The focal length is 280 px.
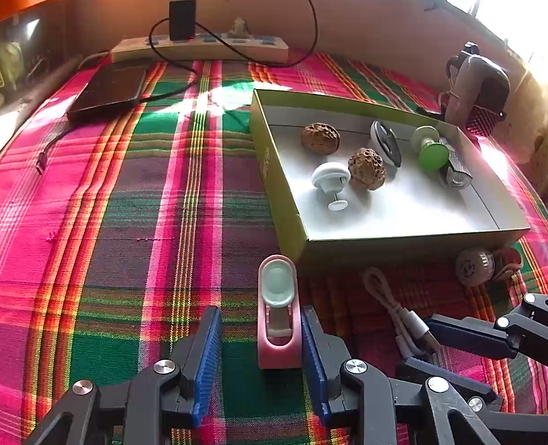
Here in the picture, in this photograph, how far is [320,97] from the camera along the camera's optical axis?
21.6 cm

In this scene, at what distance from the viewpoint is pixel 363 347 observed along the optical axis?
0.416 feet

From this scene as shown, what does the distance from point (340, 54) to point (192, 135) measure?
1.361ft

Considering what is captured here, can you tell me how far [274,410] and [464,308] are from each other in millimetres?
143

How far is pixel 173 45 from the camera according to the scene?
30.7 cm

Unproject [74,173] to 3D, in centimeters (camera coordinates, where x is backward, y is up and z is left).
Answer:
(-16.6, 4.0, 14.8)

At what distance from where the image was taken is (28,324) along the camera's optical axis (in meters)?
0.096

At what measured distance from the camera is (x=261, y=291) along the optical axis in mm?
115

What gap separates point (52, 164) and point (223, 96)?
17.4cm

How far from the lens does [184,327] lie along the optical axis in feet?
0.388

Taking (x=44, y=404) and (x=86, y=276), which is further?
(x=86, y=276)

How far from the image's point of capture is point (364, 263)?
144mm

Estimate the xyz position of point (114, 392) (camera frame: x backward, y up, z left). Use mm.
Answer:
(-62, -51, 48)

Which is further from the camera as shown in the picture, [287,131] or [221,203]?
[287,131]

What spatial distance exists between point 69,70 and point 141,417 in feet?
1.639

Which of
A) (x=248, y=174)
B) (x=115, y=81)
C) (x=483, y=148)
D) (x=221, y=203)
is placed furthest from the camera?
(x=483, y=148)

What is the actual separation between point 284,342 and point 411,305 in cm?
8.8

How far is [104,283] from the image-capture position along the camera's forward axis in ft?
0.403

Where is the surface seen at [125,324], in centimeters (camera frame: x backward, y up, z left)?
(-11.2, -4.8, 7.1)

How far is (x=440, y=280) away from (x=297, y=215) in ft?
0.387

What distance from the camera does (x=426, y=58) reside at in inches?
18.04

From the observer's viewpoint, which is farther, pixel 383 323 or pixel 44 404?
pixel 383 323

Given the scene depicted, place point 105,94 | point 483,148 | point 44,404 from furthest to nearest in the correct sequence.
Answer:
point 483,148, point 105,94, point 44,404
